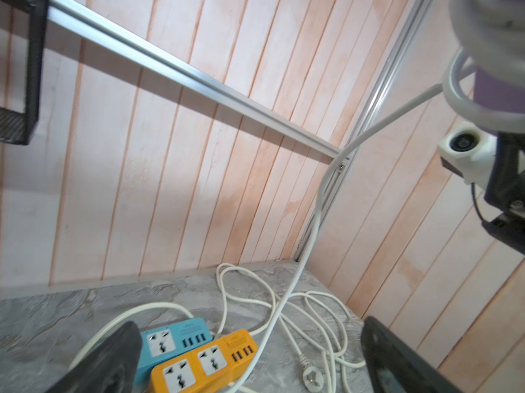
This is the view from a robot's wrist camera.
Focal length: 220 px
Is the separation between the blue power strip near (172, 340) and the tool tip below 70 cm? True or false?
True

